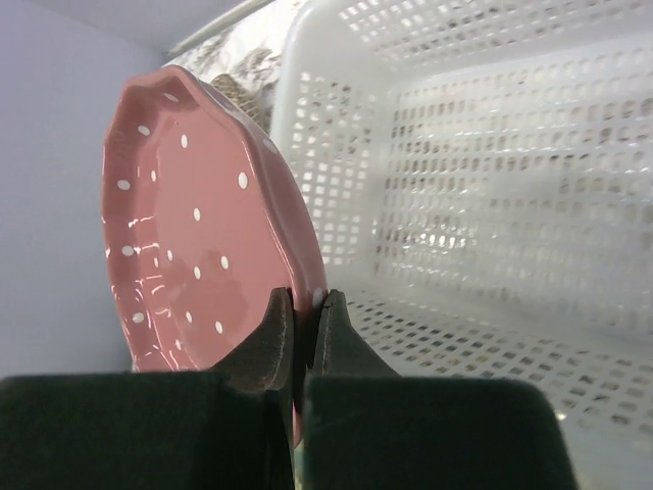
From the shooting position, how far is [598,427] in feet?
0.602

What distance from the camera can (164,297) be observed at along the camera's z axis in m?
0.249

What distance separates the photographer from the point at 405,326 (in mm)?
323

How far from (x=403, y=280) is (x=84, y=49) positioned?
820 mm

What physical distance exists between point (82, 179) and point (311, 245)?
86.9cm

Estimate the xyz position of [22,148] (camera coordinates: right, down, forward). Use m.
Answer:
(-0.581, -0.187, 0.751)

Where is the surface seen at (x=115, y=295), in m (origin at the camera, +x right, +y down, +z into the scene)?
(-0.140, 0.032, 0.261)

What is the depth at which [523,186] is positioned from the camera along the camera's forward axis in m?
0.288

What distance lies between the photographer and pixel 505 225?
0.298 m

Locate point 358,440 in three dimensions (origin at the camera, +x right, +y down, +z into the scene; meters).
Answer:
(0.002, 0.015, 0.030)

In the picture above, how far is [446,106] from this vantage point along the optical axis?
1.114 ft

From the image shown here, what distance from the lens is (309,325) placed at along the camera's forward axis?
10.7cm

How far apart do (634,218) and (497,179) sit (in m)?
0.092

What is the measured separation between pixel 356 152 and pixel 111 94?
2.302 feet

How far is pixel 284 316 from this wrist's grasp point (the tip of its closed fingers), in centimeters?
3.7

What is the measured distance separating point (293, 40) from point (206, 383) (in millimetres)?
358

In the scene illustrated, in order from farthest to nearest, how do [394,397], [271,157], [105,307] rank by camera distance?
[105,307] > [271,157] > [394,397]

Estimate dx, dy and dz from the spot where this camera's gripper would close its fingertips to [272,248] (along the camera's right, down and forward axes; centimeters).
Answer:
(-1.6, -1.9, 0.7)

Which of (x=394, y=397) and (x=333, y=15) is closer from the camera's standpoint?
(x=394, y=397)

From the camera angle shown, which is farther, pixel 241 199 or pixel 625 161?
pixel 625 161

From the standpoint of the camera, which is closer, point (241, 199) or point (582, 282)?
point (241, 199)

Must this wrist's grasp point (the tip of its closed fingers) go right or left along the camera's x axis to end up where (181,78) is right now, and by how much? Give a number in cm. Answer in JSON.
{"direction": "left", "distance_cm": 5.5}

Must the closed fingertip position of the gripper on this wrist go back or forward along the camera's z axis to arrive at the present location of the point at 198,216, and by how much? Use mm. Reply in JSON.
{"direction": "forward", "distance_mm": 52}

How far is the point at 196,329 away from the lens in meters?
0.225

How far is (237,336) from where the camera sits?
192 mm

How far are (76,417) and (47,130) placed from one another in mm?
941

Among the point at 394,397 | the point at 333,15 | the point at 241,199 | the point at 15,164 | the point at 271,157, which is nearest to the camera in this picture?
the point at 394,397
